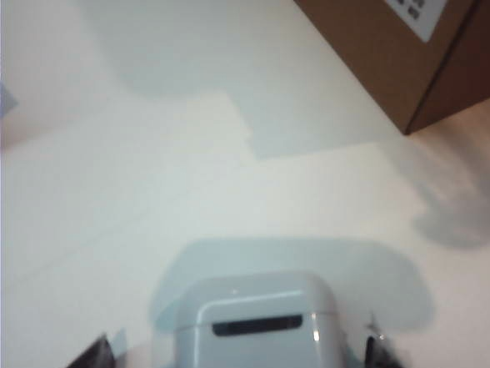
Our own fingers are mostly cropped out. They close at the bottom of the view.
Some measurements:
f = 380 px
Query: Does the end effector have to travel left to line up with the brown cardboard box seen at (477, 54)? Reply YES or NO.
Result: NO
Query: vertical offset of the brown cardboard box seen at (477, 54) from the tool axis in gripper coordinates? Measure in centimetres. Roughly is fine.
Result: up 6 centimeters
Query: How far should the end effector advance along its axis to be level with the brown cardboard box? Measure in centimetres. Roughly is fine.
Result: around 7 centimeters
